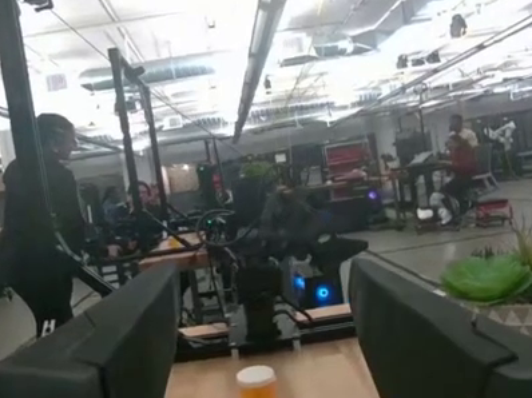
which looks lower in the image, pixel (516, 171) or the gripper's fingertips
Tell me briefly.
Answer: The gripper's fingertips are lower in the image.
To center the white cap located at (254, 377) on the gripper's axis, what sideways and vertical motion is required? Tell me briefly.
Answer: Shift 2 centimeters right and 31 centimeters down.
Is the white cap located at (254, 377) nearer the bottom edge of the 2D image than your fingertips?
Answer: Yes.
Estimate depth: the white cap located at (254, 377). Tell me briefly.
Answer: Approximately 52 centimeters.
